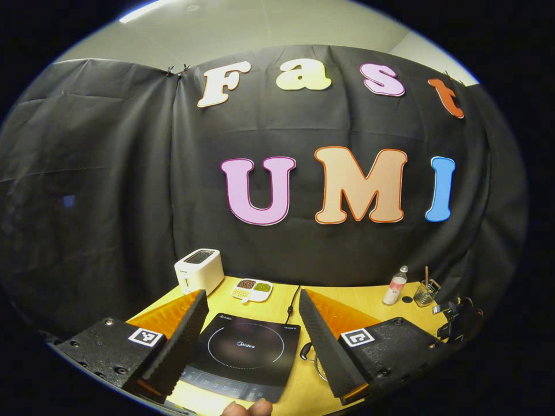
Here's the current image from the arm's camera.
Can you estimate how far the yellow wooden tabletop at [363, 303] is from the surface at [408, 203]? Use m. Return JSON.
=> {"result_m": 0.431}
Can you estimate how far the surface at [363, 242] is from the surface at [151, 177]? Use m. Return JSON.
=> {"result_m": 0.888}
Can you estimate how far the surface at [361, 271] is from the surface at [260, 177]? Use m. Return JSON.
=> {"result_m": 0.553}
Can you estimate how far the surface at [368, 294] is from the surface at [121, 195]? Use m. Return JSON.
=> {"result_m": 1.055}
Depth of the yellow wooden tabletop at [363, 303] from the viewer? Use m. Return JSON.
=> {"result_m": 0.531}
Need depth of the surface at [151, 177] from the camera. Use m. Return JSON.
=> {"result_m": 0.633}
